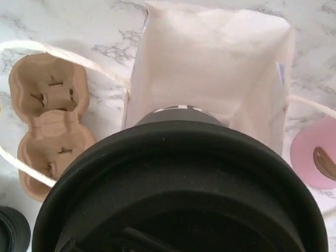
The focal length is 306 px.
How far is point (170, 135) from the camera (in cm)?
7.6
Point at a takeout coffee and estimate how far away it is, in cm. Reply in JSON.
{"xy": [178, 247], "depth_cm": 7.4}
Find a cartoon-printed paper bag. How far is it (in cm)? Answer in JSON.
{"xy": [209, 60], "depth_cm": 27.4}
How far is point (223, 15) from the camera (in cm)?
22.4
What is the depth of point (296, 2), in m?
0.537
